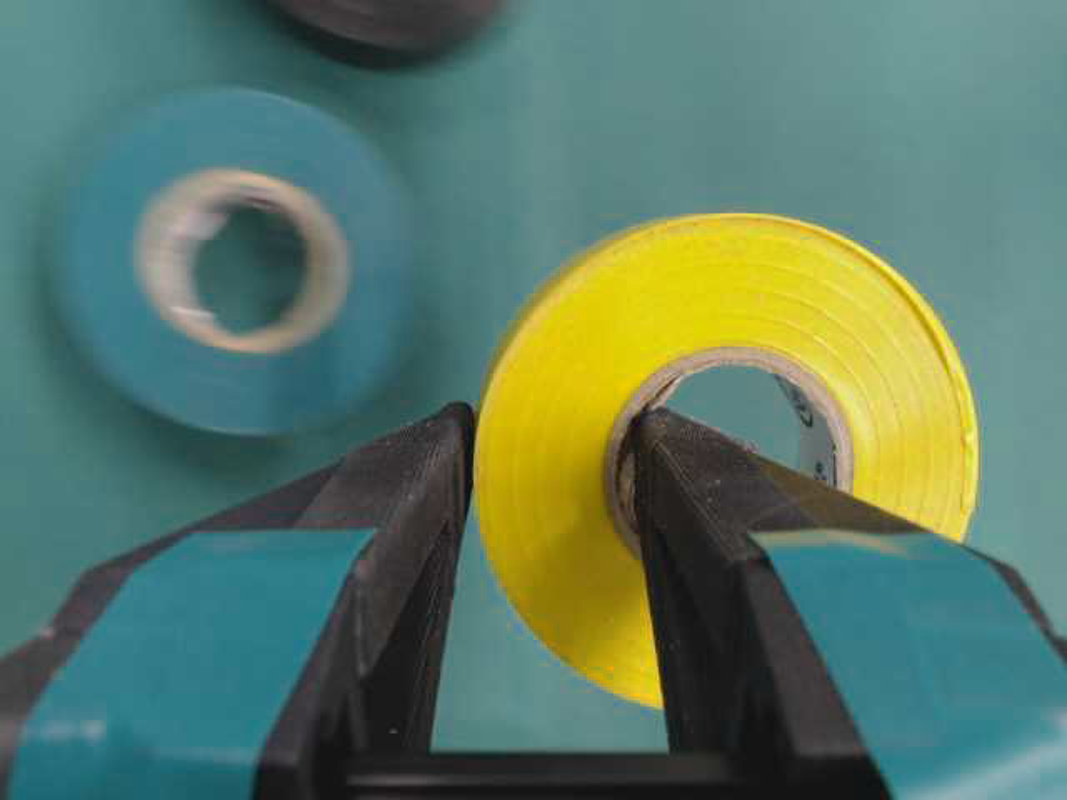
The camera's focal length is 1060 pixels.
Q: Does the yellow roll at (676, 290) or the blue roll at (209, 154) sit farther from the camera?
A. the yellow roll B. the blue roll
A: B. the blue roll
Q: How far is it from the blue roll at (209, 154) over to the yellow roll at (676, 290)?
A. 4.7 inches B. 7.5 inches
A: A. 4.7 inches
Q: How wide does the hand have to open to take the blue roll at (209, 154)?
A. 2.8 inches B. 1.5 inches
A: A. 2.8 inches
